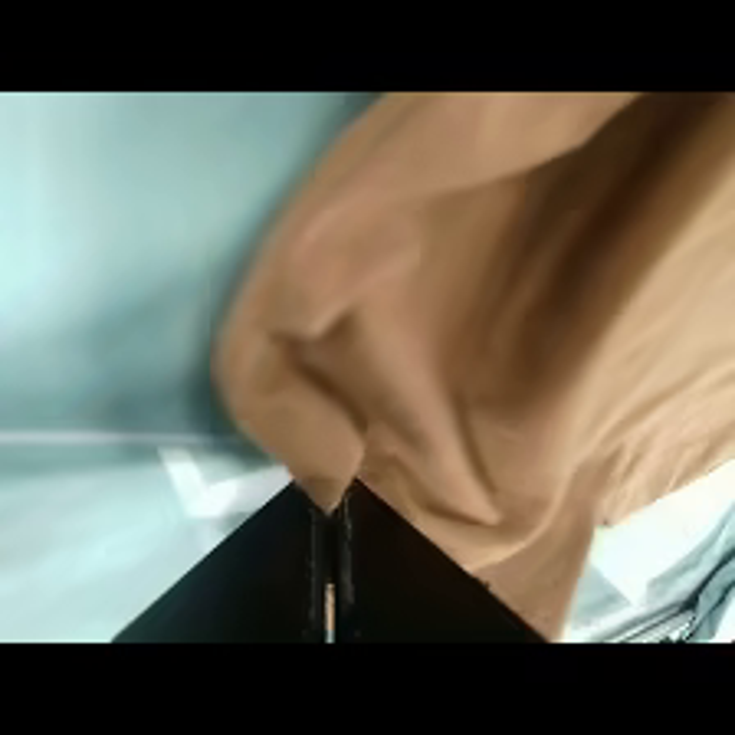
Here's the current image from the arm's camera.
3D dist pixel (136, 313) to pixel (93, 191) = 2.3 centimetres
depth of pixel (93, 191) = 10.9 centimetres
pixel (83, 129) depth value = 10.3 centimetres
sensor-to-pixel (188, 303) distance = 13.0 centimetres
pixel (136, 313) distance from lens = 12.6 centimetres
